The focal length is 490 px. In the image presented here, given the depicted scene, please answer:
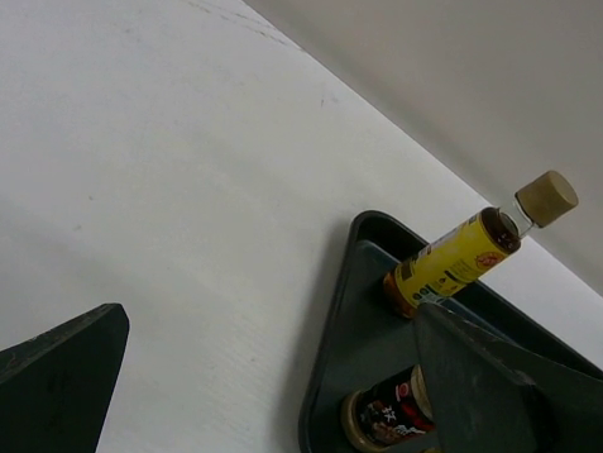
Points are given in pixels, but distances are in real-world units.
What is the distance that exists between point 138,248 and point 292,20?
37.7 centimetres

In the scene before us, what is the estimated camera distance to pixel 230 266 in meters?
0.33

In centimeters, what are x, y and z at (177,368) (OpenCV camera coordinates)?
(-6.9, 8.0, 26.9)

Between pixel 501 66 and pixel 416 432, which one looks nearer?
pixel 416 432

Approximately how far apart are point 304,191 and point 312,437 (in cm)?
20.3

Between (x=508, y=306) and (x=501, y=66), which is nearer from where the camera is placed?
(x=508, y=306)

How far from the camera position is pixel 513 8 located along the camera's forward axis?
1.645ft

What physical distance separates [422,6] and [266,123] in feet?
0.73

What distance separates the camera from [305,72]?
0.53 m

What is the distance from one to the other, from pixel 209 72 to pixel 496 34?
0.975ft

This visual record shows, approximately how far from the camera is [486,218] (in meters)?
0.34

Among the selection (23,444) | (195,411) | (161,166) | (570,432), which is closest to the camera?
(570,432)

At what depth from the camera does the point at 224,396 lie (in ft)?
0.90

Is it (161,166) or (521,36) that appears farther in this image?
(521,36)

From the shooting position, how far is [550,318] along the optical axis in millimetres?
537

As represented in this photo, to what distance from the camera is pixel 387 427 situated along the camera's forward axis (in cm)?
28.2

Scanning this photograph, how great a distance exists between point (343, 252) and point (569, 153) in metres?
0.33

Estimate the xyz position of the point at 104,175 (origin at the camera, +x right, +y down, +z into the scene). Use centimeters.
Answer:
(-12.7, -3.3, 31.6)

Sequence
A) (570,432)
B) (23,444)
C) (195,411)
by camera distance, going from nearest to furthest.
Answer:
1. (570,432)
2. (23,444)
3. (195,411)

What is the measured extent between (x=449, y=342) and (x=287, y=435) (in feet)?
0.64

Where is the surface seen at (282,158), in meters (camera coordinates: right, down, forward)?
(-0.017, -0.057, 0.428)

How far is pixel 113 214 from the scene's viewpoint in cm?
30.2

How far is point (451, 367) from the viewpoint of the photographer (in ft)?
0.38
